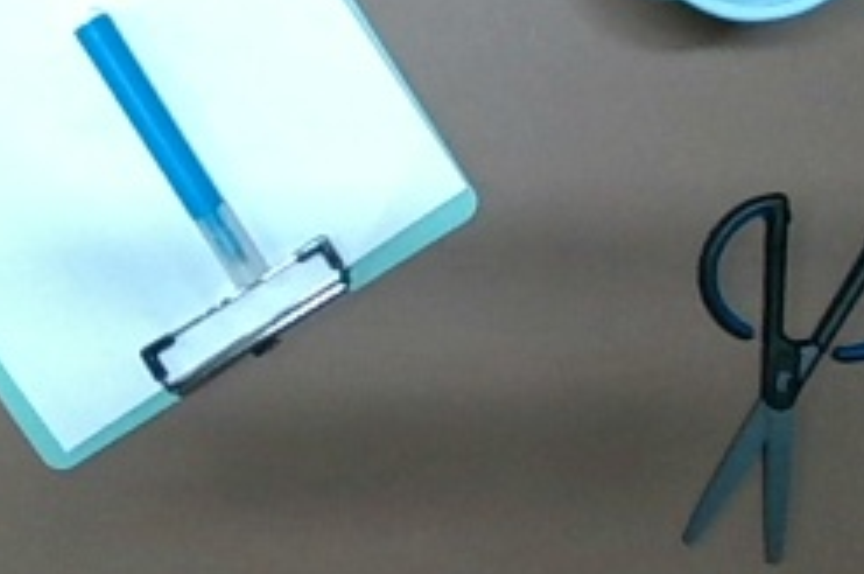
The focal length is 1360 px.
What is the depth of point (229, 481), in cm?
59.8
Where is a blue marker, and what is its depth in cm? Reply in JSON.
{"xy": [197, 190], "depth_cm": 56.0}
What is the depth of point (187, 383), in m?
0.58
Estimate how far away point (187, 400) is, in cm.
59.2
